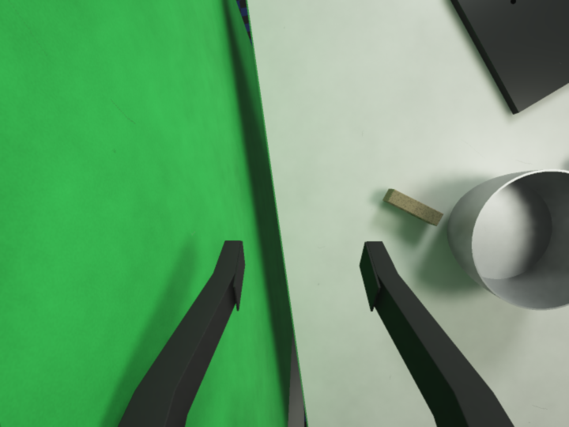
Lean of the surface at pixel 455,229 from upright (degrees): 7
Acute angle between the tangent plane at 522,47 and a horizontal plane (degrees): 0
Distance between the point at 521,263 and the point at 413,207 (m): 0.156
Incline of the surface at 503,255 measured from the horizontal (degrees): 0
